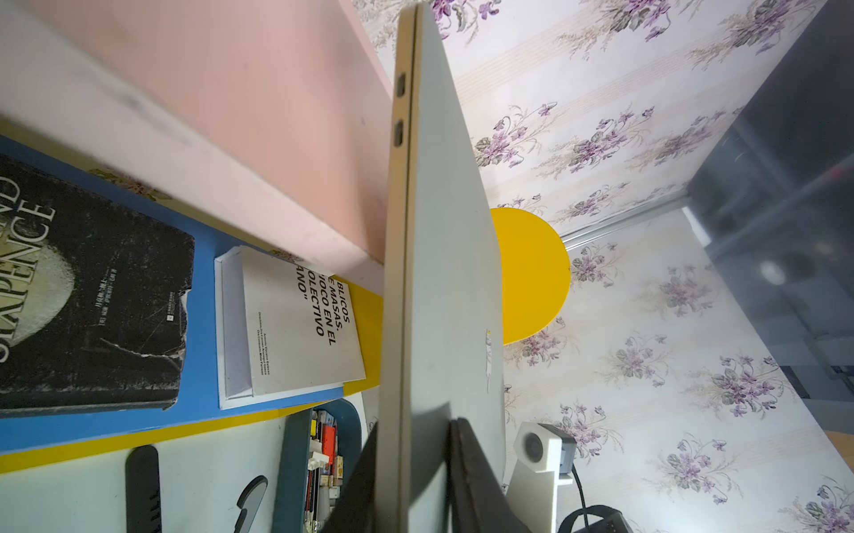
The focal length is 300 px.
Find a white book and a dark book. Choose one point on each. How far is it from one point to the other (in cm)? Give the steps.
White book: pixel (289, 350), depth ≈ 34.8 cm
Dark book: pixel (96, 267), depth ≈ 22.5 cm
Gap across the image ≈ 13.0 cm
Depth gap = 34.8 - 22.5 = 12.3 cm
Straight-line distance = sqrt(gap across the image^2 + depth gap^2) = sqrt(13.0^2 + 12.3^2) = 17.9 cm
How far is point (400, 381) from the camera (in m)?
0.07
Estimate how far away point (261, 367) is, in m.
0.30
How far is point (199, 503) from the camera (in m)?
0.38
